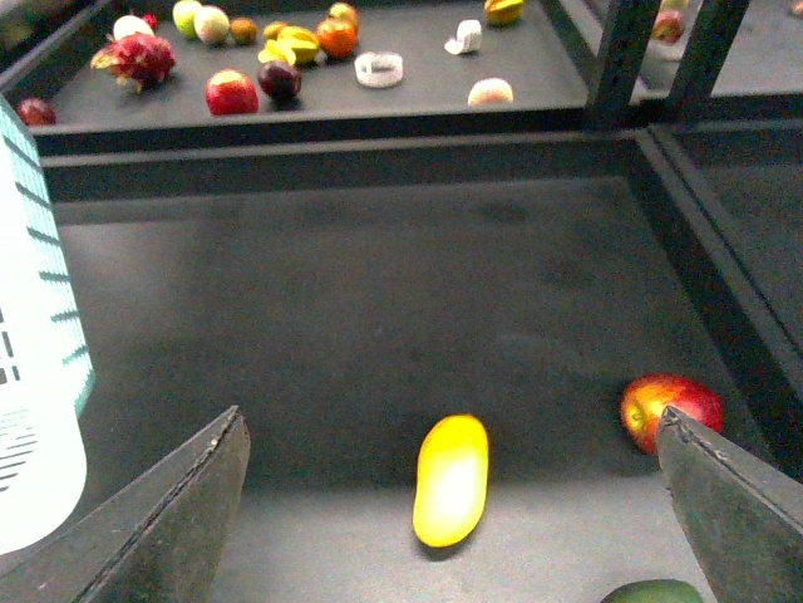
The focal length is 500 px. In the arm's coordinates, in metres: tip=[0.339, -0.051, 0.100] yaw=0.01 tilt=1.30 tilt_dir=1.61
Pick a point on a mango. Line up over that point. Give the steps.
Mango: at (453, 480)
Where the gripper would land: below the picture
Gap right in the picture ≈ 0.011 m
Gap up in the picture ≈ 0.140 m
Picture right, in the arm's axes = (cos(yaw), sin(yaw)) = (cos(0.01), sin(0.01)) = (1.000, 0.010)
Picture up, in the arm's axes = (-sin(yaw), cos(yaw)) = (-0.010, 1.000)
Move = gap right · picture right + gap up · picture up = 0.011 · (1.000, 0.010) + 0.140 · (-0.010, 1.000) = (0.010, 0.140) m
Target = tip + move = (0.339, -0.051) + (0.010, 0.140) = (0.349, 0.089) m
Distance to move = √(0.010² + 0.140²) = 0.140 m
Lined up before the move (within 0.02 m)? 0.140 ≥ 0.02, so no
